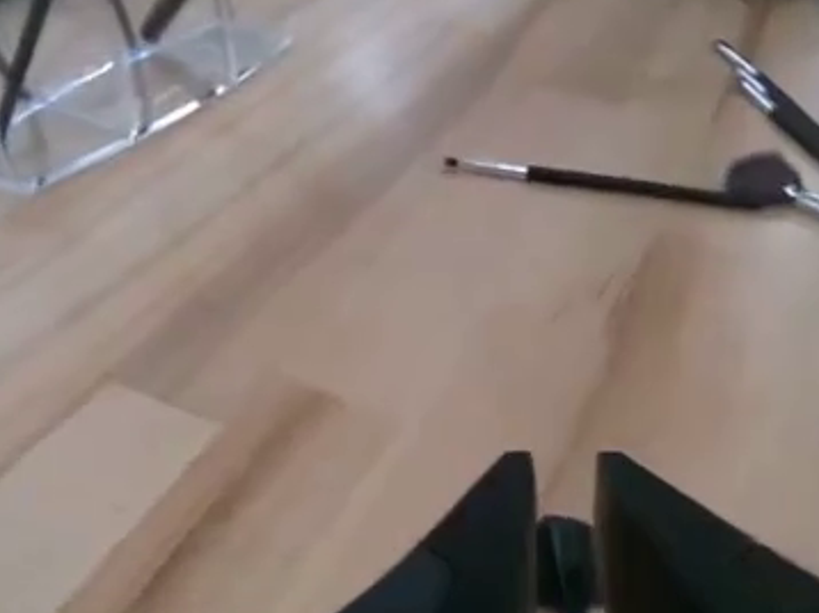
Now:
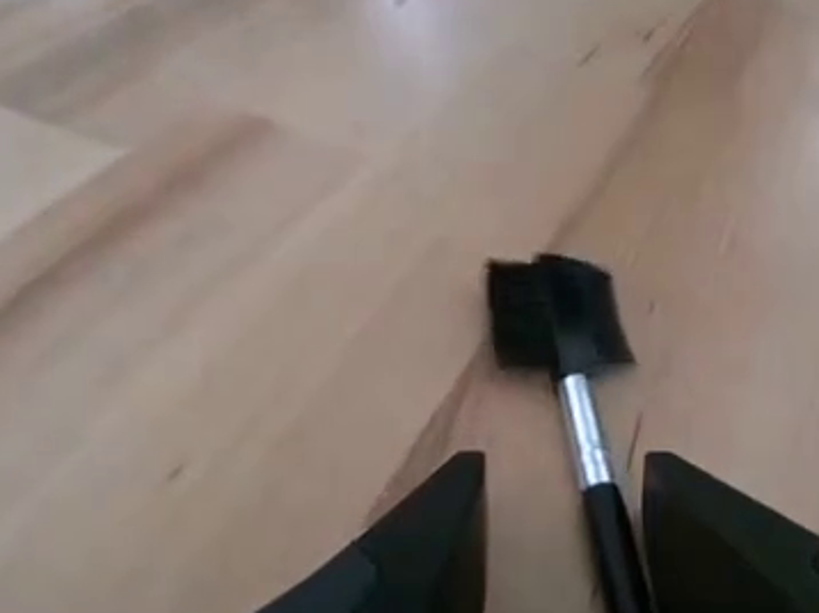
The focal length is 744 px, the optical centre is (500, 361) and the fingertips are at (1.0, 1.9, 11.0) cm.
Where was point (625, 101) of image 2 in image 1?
[589, 357]
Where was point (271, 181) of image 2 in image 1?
[331, 454]
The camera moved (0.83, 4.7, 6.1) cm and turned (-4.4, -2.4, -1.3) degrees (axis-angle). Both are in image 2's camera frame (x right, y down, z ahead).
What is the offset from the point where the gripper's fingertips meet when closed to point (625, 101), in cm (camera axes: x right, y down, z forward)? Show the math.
In image 1: (589, 357)
Lens distortion: small
Without the rotation = (589, 357) rotated by (4.4, 2.4, 1.3) degrees = (622, 302)
Parallax in y = 302 − 101 = 201 px
Pixels from centre = 302 − 361 = -59 px
Depth = (focal length × move down − pixels from centre × move ahead) ÷ parallax = (744 × 4.7 − (-59) × 6.1) ÷ 201 = (3496.8 − (-359.9)) ÷ 201 = 3856.7 ÷ 201 = 19.2 cm
Right of the camera = (x − centre x) × depth ÷ focal length = (625 − 500) × 19.2 ÷ 744 = 3.2 cm
Down from the camera = (y − centre y) × depth ÷ focal length = (101 − 361) × 19.2 ÷ 744 = -6.7 cm
Offset = (right, down, depth) − fingertips = (3.2, -6.7, 19.2) − (1.0, 1.9, 11.0) = (2.2, -8.6, 8.2) cm
Between the fingers? no
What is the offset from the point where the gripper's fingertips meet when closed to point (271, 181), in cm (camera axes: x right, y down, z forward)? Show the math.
In image 1: (331, 454)
Lens distortion: small
Without the rotation = (331, 454) rotated by (4.4, 2.4, 1.3) degrees = (363, 392)
Parallax in y = 392 − 181 = 211 px
Pixels from centre = 392 − 361 = 31 px
Depth = (focal length × move down − pixels from centre × move ahead) ÷ parallax = (744 × 4.7 − 31 × 6.1) ÷ 211 = (3496.8 − 189.1) ÷ 211 = 3307.7 ÷ 211 = 15.7 cm
Right of the camera = (x − centre x) × depth ÷ focal length = (271 − 500) × 15.7 ÷ 744 = -4.8 cm
Down from the camera = (y − centre y) × depth ÷ focal length = (181 − 361) × 15.7 ÷ 744 = -3.8 cm
Offset = (right, down, depth) − fingertips = (-4.8, -3.8, 15.7) − (1.0, 1.9, 11.0) = (-5.8, -5.7, 4.7) cm
Between the fingers? no
